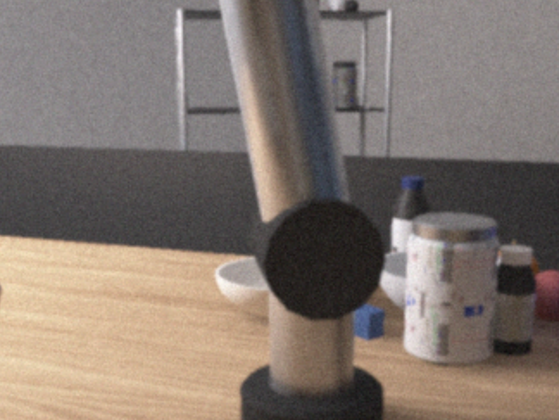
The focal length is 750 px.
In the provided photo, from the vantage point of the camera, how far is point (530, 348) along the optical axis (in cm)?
74.6

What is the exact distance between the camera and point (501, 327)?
0.737m

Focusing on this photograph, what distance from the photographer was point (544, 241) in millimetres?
1329

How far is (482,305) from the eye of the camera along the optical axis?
0.698m

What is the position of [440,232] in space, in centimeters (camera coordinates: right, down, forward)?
(14.8, 2.1, 68.9)

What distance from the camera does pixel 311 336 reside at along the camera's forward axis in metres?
0.543

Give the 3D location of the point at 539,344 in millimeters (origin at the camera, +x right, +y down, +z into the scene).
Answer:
(266, 138, 768)

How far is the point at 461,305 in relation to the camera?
69.2 centimetres

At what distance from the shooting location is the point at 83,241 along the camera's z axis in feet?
5.409

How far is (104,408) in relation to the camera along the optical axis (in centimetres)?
61.7

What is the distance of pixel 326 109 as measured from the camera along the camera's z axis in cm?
52.6

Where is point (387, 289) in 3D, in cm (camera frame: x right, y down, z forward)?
(12.0, 8.9, 83.4)
